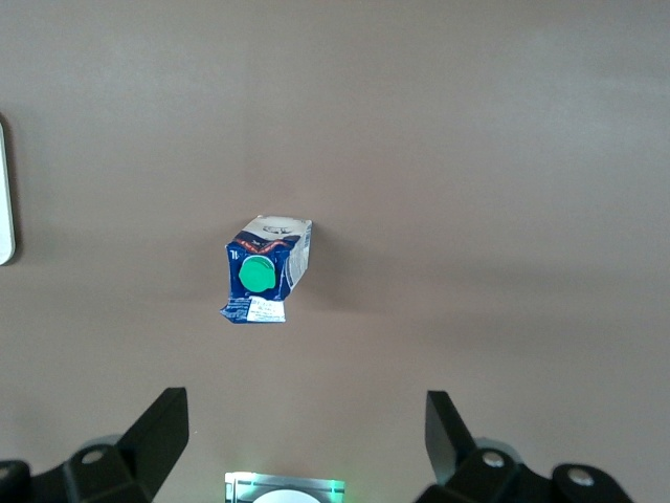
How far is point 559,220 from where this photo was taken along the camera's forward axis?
0.556m

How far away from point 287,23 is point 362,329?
0.422 metres

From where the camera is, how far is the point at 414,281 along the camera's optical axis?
1.899 ft

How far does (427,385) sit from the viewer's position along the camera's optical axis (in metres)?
0.617

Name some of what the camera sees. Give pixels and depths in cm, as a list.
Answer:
- milk [267, 272]: 36.9 cm
- tray [5, 193]: 54.6 cm

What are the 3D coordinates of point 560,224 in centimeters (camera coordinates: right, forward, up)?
(30.8, 55.7, 3.9)

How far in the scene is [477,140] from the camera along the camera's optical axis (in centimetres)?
53.2

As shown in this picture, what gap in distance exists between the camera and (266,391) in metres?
0.623

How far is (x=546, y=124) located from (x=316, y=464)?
0.611 meters

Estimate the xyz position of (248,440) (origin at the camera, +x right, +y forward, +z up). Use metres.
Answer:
(-0.142, 0.645, -0.300)

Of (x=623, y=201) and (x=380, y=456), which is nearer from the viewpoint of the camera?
(x=623, y=201)

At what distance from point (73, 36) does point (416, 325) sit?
0.595 metres

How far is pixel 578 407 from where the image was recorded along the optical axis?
623 mm

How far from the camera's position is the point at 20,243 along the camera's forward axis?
573mm

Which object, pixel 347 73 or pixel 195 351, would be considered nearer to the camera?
pixel 347 73

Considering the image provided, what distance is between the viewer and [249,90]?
1.710 feet

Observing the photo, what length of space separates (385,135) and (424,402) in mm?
403
